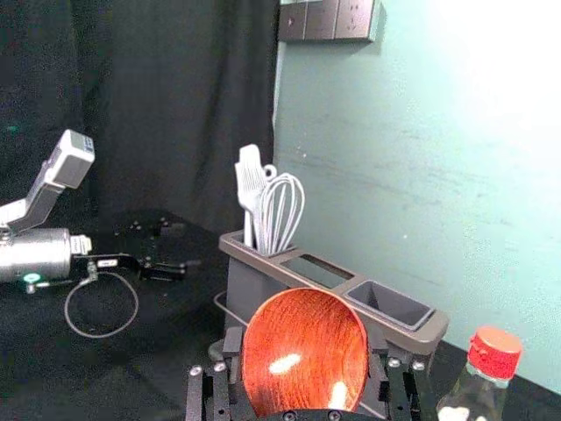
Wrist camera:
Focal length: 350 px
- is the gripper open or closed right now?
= it looks closed around the reddish-brown wooden item.
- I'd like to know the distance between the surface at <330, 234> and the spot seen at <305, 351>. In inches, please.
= 32.1
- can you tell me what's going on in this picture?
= a gripper at the bottom is by a round wooden item, in front of a grey holder with white utensils, with a red-capped bottle to the right and a robot arm on the left against a black curtain and a pale green wall.
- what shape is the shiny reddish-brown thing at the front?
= it's round, like a bowl.
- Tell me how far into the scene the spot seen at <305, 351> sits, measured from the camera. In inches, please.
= 6.5
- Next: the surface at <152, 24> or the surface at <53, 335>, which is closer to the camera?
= surface at <53, 335>
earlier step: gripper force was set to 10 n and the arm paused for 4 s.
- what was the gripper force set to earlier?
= it was set to 10 n.
